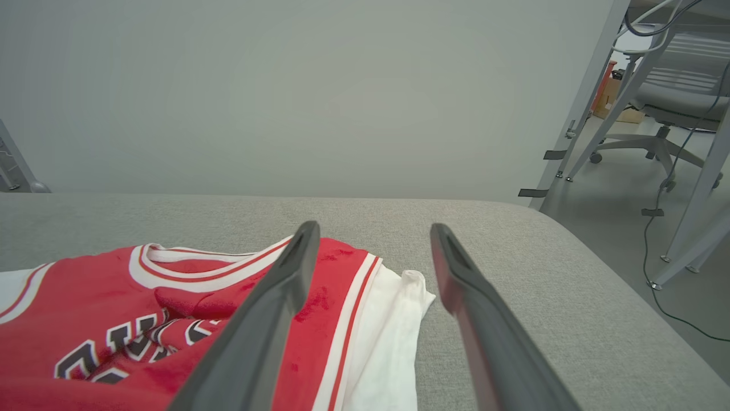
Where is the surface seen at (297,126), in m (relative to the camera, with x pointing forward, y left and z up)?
(0.515, 0.122, 0.142)

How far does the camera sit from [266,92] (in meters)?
0.484

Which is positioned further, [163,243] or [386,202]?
[386,202]

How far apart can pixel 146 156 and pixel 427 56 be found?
56.6 centimetres

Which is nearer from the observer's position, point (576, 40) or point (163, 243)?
point (163, 243)

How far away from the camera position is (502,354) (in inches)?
2.40

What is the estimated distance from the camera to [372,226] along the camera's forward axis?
336 millimetres

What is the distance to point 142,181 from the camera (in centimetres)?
58.2

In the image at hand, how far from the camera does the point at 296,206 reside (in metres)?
0.365

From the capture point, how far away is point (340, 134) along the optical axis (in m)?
0.521

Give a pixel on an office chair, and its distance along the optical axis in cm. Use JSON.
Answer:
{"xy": [673, 108], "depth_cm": 125.4}

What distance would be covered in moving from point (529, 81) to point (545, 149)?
14.1 cm

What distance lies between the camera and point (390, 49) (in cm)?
44.9

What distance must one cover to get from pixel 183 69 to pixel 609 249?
1547 mm

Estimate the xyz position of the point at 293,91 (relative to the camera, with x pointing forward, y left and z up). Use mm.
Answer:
(482, 121, 193)

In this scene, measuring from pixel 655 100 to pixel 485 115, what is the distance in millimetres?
1492

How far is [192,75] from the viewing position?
0.470 metres

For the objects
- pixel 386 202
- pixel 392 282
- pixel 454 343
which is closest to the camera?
pixel 454 343
